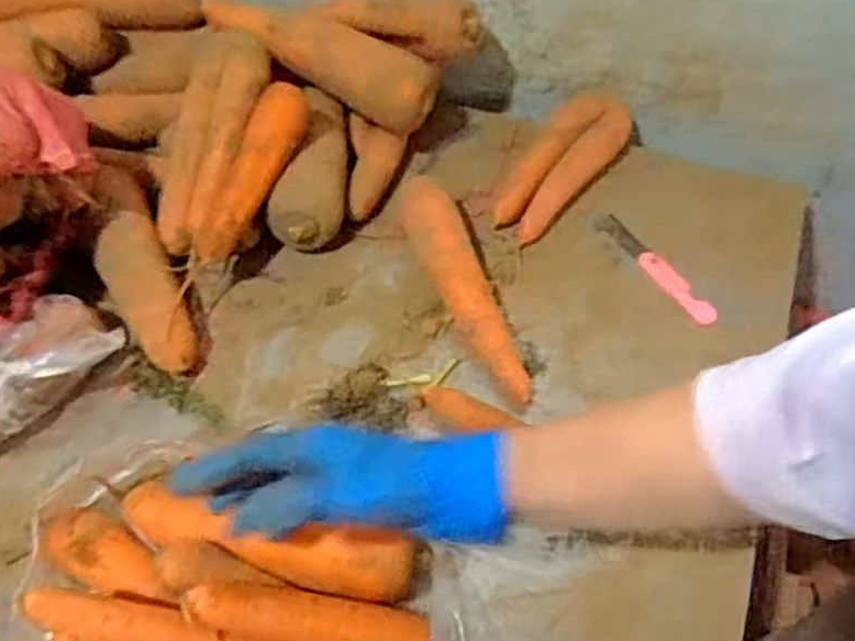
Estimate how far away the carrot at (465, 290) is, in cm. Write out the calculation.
Opposite edges: (411, 178), (525, 405)
Actual size across the line of sight: about 21.4 cm
Size in the image = sqrt((525 - 411)^2 + (405 - 178)^2) = 254 px
Focal length: about 800 px
Distance from the camera = focal length * actual size / size in the image = 800 * 21.4 / 254 = 67.4 cm
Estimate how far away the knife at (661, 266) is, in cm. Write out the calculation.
Opposite edges: (603, 215), (714, 323)
Actual size across the line of sight: about 13.9 cm
Size in the image = sqrt((714 - 603)^2 + (323 - 215)^2) = 155 px
Distance from the camera = focal length * actual size / size in the image = 800 * 13.9 / 155 = 71.7 cm
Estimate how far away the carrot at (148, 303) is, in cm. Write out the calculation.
Opposite edges: (111, 216), (189, 373)
Actual size across the line of sight: about 14.5 cm
Size in the image = sqrt((189 - 111)^2 + (373 - 216)^2) = 175 px
Distance from the camera = focal length * actual size / size in the image = 800 * 14.5 / 175 = 66.3 cm
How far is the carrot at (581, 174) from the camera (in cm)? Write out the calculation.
Opposite edges: (630, 114), (516, 232)
Actual size across the line of sight: about 15.4 cm
Size in the image = sqrt((630 - 516)^2 + (232 - 114)^2) = 164 px
Distance from the camera = focal length * actual size / size in the image = 800 * 15.4 / 164 = 75.1 cm
